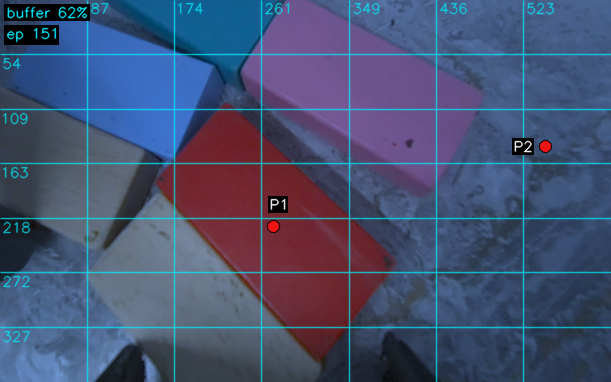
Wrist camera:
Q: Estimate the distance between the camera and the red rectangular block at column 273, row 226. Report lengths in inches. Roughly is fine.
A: about 4 inches
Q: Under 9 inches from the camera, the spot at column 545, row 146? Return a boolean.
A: true
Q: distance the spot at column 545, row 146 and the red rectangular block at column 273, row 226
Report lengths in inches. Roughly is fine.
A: about 3 inches
